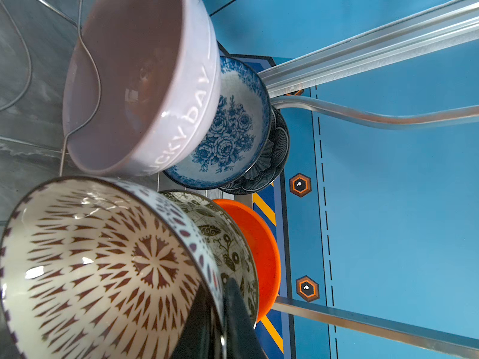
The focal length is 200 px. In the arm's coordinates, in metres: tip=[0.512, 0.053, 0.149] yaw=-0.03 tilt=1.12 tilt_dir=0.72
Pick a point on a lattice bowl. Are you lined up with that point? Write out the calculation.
Lattice bowl: pixel (100, 264)
Spot straight below the gripper: (138, 271)
Gap right in the picture ~ -0.015 m
Gap up in the picture ~ 0.005 m
Picture right, in the arm's axes = (cos(yaw), sin(yaw)) = (cos(-0.03), sin(-0.03)) = (1.000, -0.030)
Picture up, in the arm's axes = (-sin(yaw), cos(yaw)) = (0.030, 1.000)
Move = gap right * picture right + gap up * picture up = -0.015 * (1.000, -0.030) + 0.005 * (0.030, 1.000) = (-0.015, 0.005) m
Goal = tip + move = (0.512, 0.053) + (-0.015, 0.005) = (0.497, 0.058) m
Length of the move = sqrt((-0.015)**2 + 0.005**2) = 0.016 m
Lined up (within 0.02 m)? 0.016 < 0.02, so yes
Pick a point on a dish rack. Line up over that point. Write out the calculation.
Dish rack: pixel (388, 326)
Spot straight below the gripper: (138, 271)
Gap right in the picture ~ 0.204 m
Gap up in the picture ~ -0.069 m
Picture right, in the arm's axes = (cos(yaw), sin(yaw)) = (cos(-0.03), sin(-0.03)) = (1.000, -0.030)
Picture up, in the arm's axes = (-sin(yaw), cos(yaw)) = (0.030, 1.000)
Move = gap right * picture right + gap up * picture up = 0.204 * (1.000, -0.030) + (-0.069) * (0.030, 1.000) = (0.202, -0.075) m
Goal = tip + move = (0.512, 0.053) + (0.202, -0.075) = (0.714, -0.022) m
Length of the move = sqrt(0.202**2 + (-0.075)**2) = 0.215 m
Lined up before the move (within 0.02 m)? 0.215 >= 0.02, so no
